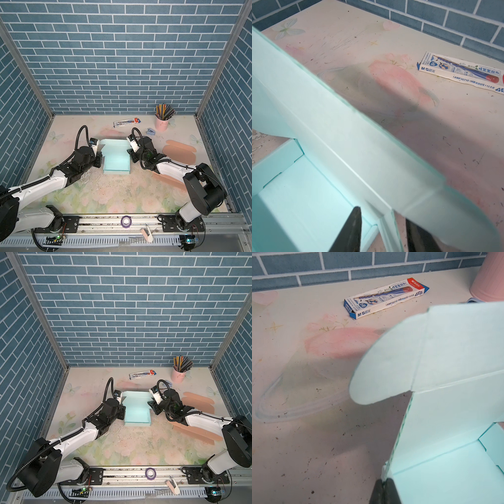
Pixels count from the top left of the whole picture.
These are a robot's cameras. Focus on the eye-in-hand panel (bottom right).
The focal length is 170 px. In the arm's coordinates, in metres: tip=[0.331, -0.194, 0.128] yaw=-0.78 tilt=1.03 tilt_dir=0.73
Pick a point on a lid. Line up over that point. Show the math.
Lid: at (485, 344)
Where the gripper would land: (371, 495)
Offset right in the picture ≈ 0.047 m
Offset up in the picture ≈ 0.053 m
Picture right, in the arm's axes = (cos(yaw), sin(yaw)) = (cos(-0.78), sin(-0.78)) = (0.711, -0.703)
Picture up, in the arm's axes = (-sin(yaw), cos(yaw)) = (0.703, 0.711)
Move = offset right × picture right + offset up × picture up = 0.047 × (0.711, -0.703) + 0.053 × (0.703, 0.711) = (0.071, 0.005) m
New position = tip + move = (0.331, -0.194) + (0.071, 0.005) = (0.402, -0.189) m
Length of the move = √(0.071² + 0.005²) = 0.071 m
Lined up already (within 0.02 m)? 0.071 ≥ 0.02, so no
